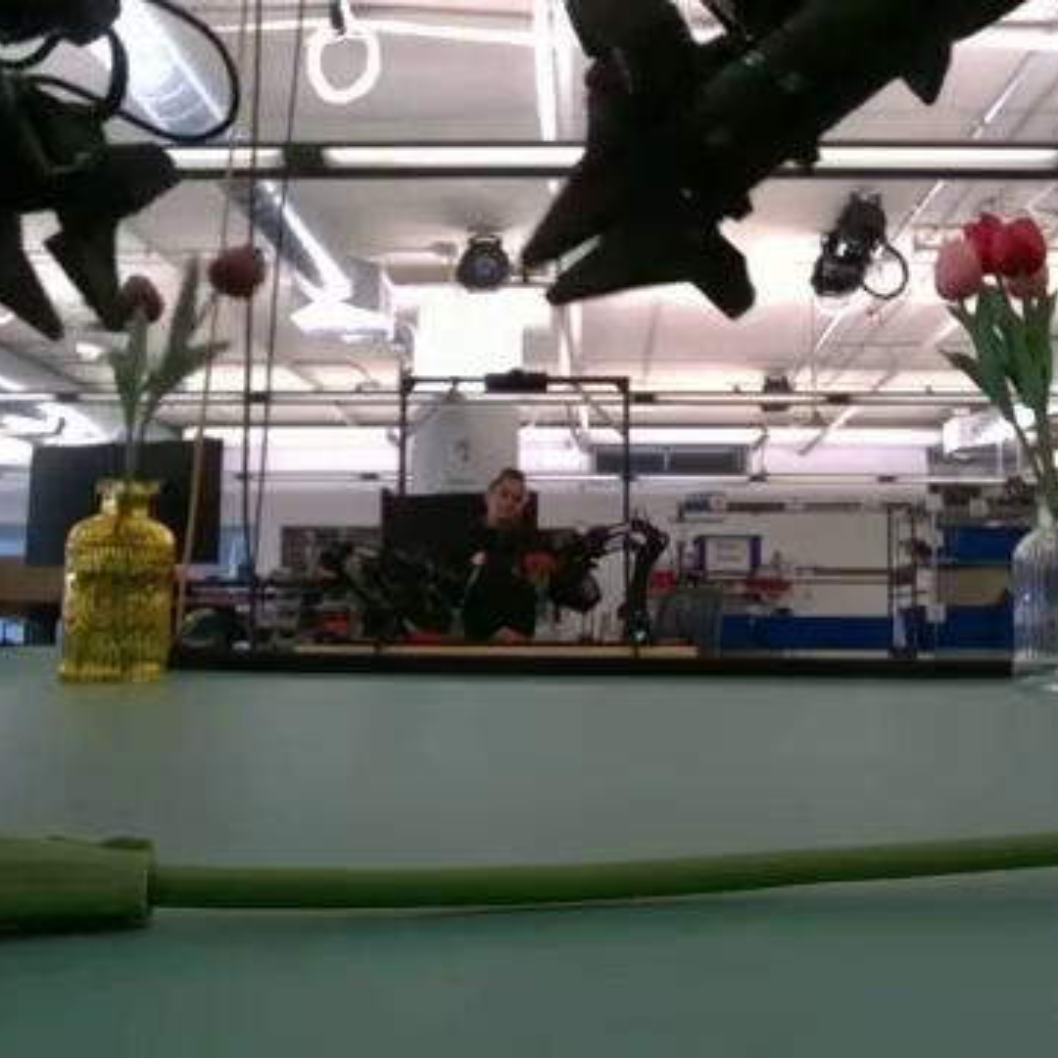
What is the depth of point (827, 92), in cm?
44.0
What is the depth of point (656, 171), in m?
0.418
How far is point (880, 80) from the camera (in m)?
0.452
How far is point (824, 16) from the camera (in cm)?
43.4
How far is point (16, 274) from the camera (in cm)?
59.1
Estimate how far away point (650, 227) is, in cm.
48.1
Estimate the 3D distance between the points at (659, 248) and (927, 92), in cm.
14.6
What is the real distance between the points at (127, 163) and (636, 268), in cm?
28.9
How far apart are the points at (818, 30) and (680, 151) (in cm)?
8.5
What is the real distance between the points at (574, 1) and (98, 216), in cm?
29.5
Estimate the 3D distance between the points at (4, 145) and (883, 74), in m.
0.463
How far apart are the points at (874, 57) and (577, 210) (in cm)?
15.3
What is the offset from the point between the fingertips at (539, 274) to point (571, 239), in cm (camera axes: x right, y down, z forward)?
1.6, -1.0, -2.3
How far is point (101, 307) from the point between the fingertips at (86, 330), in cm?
3.8
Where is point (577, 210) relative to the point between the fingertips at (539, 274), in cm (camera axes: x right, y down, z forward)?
1.9, -2.2, -2.8
